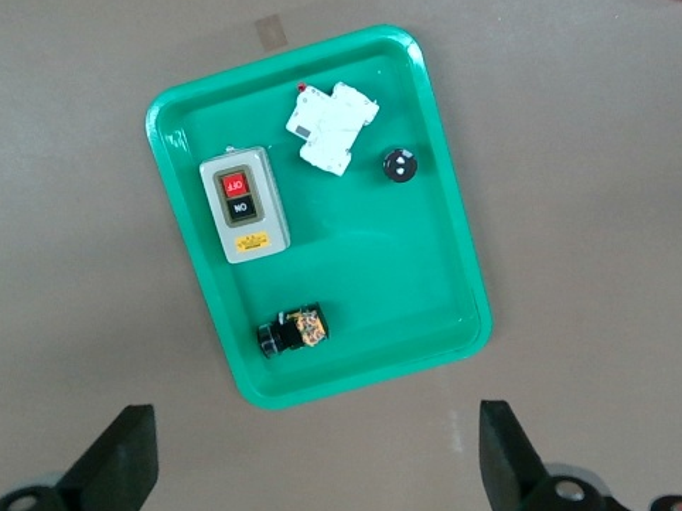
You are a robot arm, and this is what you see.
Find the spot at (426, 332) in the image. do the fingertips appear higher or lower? lower
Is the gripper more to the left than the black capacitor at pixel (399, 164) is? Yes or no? yes
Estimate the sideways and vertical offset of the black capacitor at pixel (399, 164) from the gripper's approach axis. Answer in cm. right by 5cm, up by 7cm
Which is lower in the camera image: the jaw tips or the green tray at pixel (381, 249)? the jaw tips
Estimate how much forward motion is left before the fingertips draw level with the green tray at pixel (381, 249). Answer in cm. ~39cm
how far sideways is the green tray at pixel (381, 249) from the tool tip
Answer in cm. right by 4cm
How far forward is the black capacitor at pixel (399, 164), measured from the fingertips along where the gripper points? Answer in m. ~0.33m
